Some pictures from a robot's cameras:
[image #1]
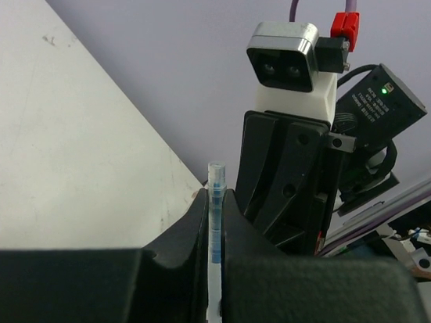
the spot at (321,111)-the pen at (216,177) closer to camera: the pen at (216,177)
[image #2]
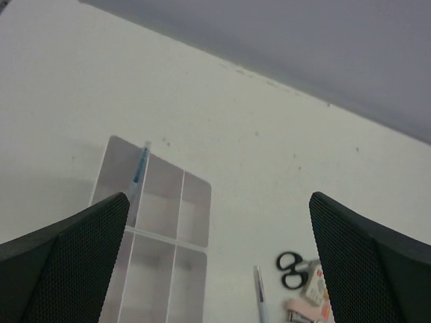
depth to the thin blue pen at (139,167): 35.4 centimetres
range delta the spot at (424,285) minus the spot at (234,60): -60.7 centimetres
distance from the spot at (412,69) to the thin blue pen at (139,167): 63.6 centimetres
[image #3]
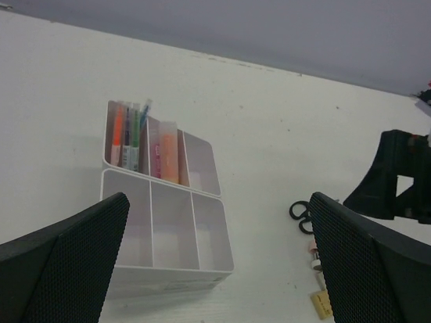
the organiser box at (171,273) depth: 30.0 centimetres
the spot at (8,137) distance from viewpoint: 43.9 centimetres
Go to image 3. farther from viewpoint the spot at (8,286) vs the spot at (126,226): the spot at (126,226)
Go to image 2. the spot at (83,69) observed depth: 51.2 centimetres
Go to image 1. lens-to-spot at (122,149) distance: 59.6 centimetres
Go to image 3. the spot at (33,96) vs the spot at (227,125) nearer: the spot at (33,96)
